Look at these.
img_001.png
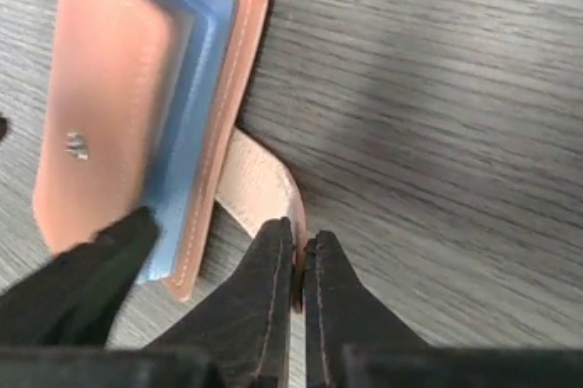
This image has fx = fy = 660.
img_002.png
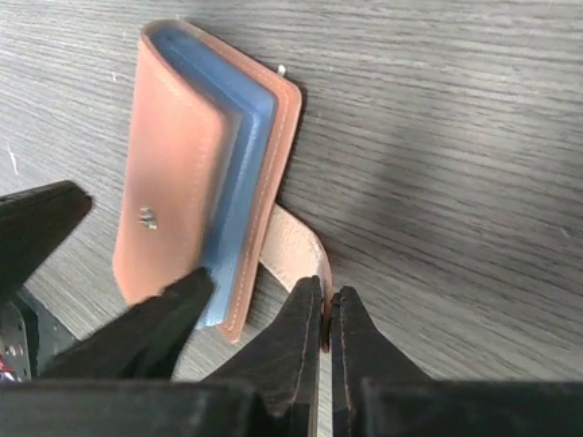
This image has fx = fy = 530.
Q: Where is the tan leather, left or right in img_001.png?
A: left
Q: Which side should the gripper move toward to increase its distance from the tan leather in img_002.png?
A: right
